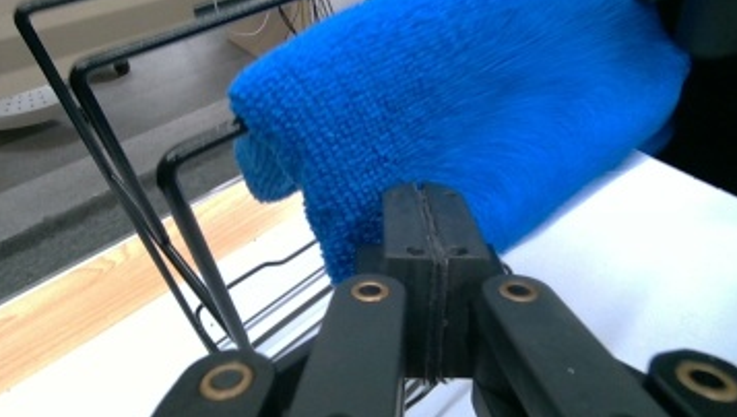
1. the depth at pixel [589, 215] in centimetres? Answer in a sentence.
The depth is 44 centimetres.
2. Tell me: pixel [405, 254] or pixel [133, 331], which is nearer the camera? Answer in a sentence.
Pixel [405, 254] is closest.
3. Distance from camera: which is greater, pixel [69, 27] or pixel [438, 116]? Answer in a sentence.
Pixel [69, 27] is further.
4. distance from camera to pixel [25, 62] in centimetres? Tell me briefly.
Approximately 110 centimetres.
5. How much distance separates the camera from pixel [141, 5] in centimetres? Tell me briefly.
Maybe 120 centimetres.
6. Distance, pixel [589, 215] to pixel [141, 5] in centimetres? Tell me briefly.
Estimated: 126 centimetres.
